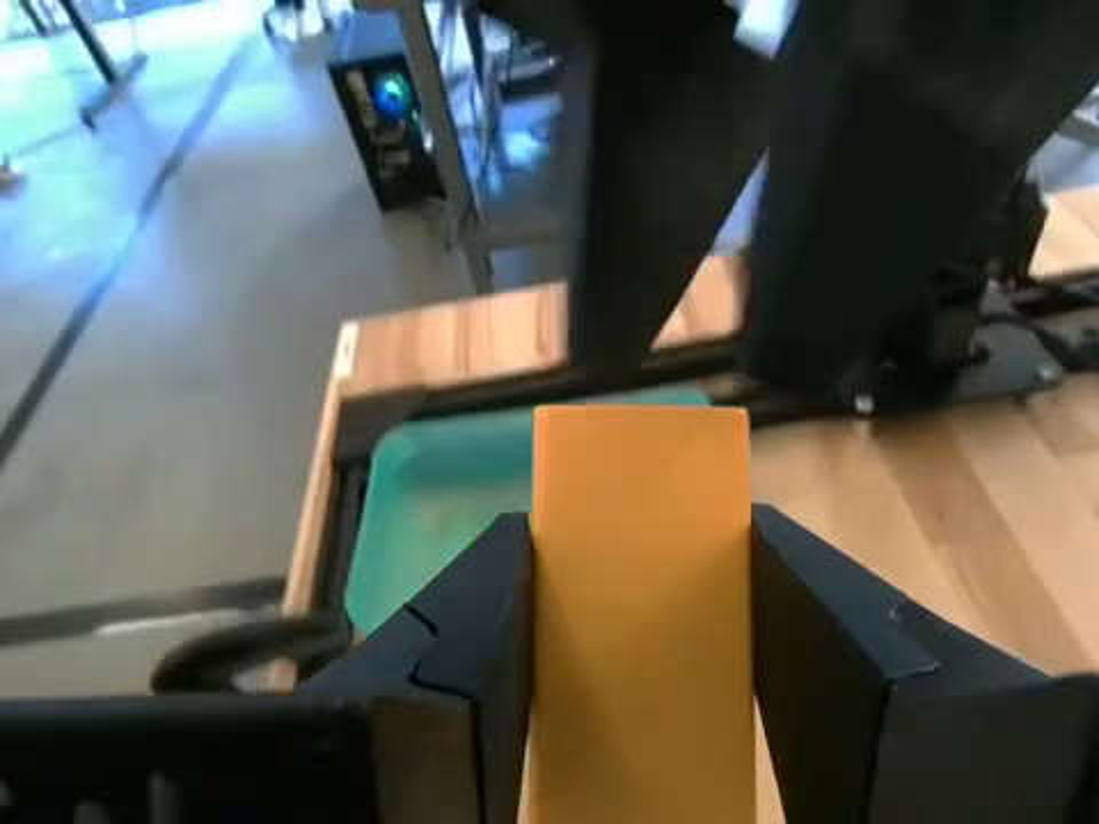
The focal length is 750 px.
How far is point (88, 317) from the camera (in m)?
2.341
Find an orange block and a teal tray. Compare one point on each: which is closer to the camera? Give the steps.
Orange block: at (644, 495), depth ≈ 9.9 cm
Teal tray: at (449, 465), depth ≈ 44.8 cm
Compare the depths: 9.9 < 44.8
Closer to the camera: orange block
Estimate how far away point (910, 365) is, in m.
0.443
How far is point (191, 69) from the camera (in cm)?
380.7
